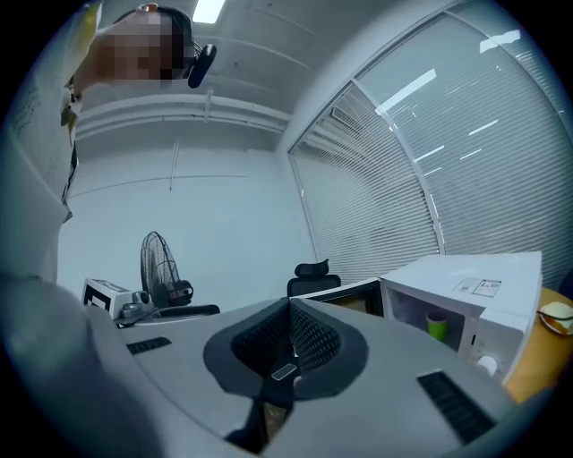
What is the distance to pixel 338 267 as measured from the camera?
1.247 meters

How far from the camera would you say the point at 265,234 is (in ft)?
5.015

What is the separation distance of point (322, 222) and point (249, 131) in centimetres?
186.0

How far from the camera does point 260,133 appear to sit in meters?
1.929

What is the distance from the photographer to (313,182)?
1410 millimetres

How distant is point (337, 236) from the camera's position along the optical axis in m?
1.225

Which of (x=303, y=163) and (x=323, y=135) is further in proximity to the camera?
(x=303, y=163)

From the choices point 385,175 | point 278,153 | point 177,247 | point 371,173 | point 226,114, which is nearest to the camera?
point 385,175

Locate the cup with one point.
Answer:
(438,326)

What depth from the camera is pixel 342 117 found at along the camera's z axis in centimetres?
95.5

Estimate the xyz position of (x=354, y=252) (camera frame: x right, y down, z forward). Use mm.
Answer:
(575, 192, 1089)

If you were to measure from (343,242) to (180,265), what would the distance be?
5.124ft

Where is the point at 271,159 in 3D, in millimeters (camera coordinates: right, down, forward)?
(-237, -1064, 1873)

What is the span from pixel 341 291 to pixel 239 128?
2480mm

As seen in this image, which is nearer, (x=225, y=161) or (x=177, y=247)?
(x=177, y=247)

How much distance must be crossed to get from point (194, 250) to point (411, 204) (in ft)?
5.937

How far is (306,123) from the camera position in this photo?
4.240 feet

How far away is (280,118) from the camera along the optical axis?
1.499m
